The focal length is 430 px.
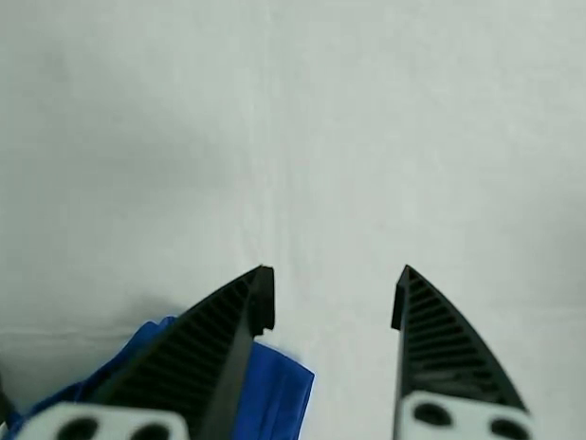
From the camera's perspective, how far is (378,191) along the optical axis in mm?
213

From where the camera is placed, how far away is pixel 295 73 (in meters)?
0.211

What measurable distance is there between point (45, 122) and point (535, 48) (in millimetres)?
248

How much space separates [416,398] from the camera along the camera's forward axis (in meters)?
0.078

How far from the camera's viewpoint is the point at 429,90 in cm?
20.4

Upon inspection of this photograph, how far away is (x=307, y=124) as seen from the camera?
0.213 meters

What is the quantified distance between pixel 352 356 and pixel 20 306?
0.621ft

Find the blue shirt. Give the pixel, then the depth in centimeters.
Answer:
[276,390], 22.5 centimeters

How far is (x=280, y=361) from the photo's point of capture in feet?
0.734

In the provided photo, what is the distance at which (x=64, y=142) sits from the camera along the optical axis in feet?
0.755

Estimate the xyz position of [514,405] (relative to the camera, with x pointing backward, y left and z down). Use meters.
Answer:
(-0.077, -0.040, 0.033)

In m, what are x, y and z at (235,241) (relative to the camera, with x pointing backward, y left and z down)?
(-0.225, 0.030, 0.011)

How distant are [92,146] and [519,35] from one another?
0.218 meters

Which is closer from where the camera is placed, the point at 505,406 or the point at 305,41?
the point at 505,406

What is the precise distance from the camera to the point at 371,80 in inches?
8.14

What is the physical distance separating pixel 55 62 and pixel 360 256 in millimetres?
189

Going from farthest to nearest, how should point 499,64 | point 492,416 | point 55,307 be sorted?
1. point 55,307
2. point 499,64
3. point 492,416

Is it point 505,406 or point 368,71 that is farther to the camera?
point 368,71
